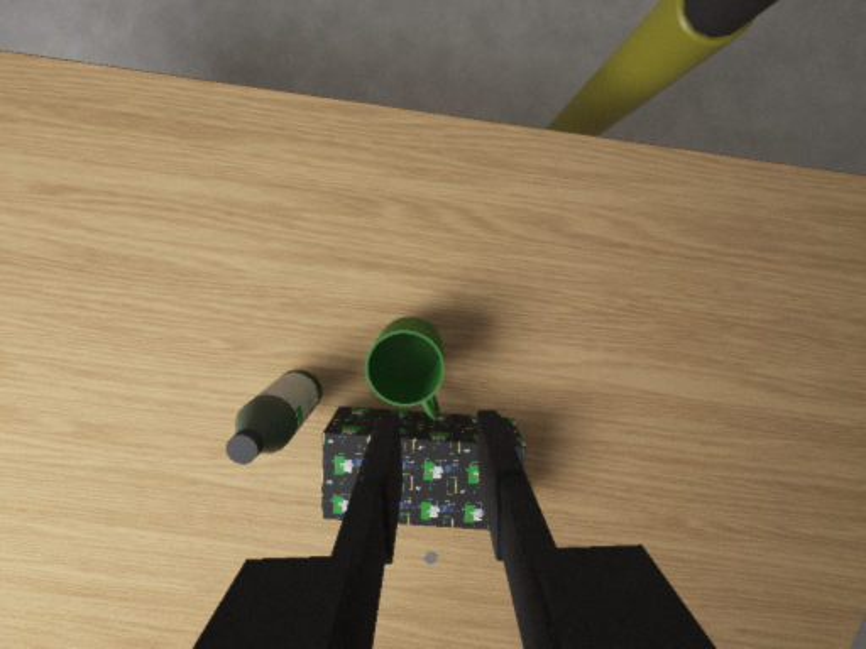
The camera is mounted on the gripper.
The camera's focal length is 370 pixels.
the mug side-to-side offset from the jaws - 35 mm left
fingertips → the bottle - 319 mm
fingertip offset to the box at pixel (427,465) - 8 mm left / 186 mm down / 289 mm forward
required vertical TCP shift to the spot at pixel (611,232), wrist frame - 81 mm up
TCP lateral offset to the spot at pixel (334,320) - 128 mm left
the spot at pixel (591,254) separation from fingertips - 415 mm
